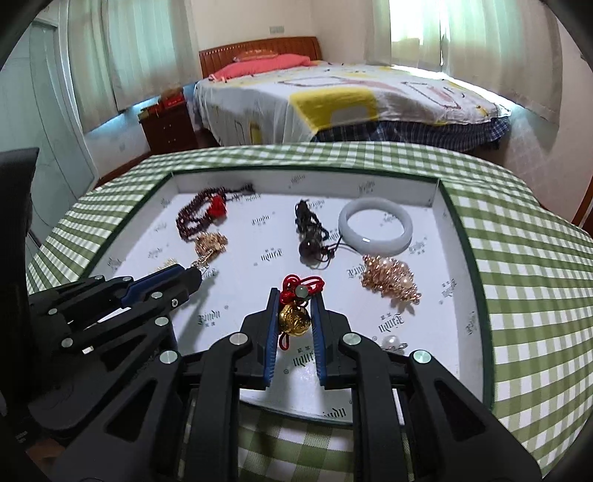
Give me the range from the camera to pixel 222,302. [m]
0.162 meters
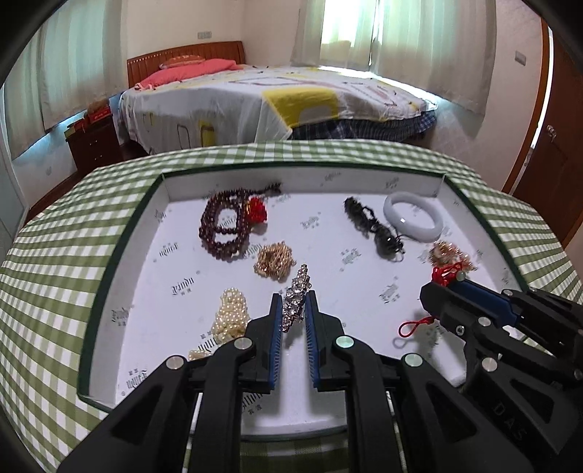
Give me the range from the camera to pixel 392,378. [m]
0.062 meters
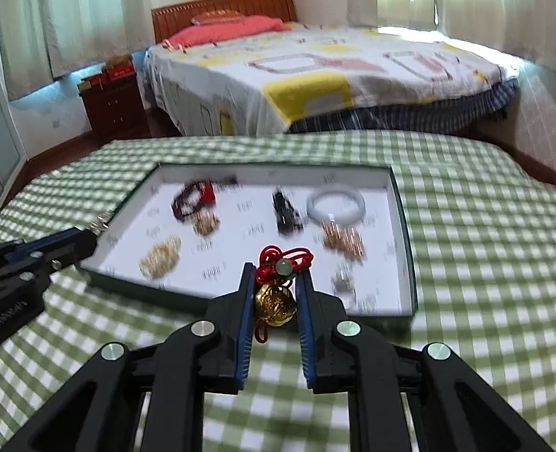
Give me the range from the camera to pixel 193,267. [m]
0.292 meters
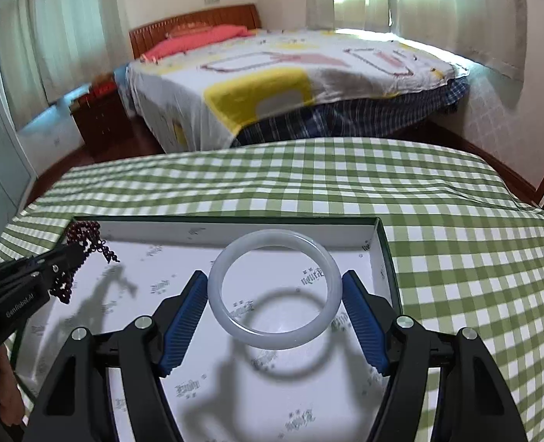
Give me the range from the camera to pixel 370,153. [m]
0.310 meters
